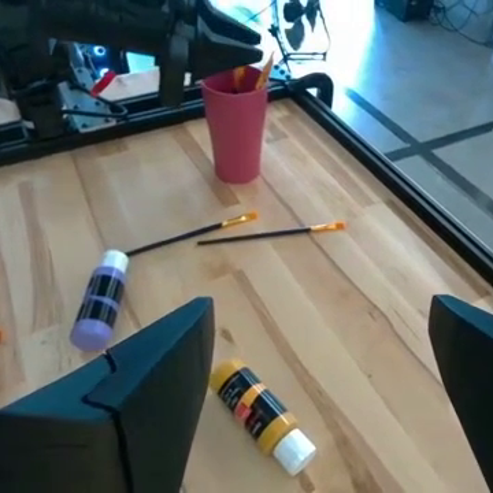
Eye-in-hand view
- First claim: the pink cup at column 233, row 110 is not nearer the camera than the yellow ochre paint bottle at column 260, row 412. Second claim: the yellow ochre paint bottle at column 260, row 412 is not nearer the camera than the pink cup at column 233, row 110. Which is mistaken, the first claim or the second claim?
(a) the first claim
(b) the second claim
- b
- Measuring in pixels up from the bottom edge of the photo, is the pink cup at column 233, row 110 at a greater height than the yellow ochre paint bottle at column 260, row 412?
(a) no
(b) yes
- b
- In 'the yellow ochre paint bottle at column 260, row 412 is ___ the camera than the pink cup at column 233, row 110', which phrase, farther from or closer to, would make the sentence wrong?
(a) closer to
(b) farther from
- b
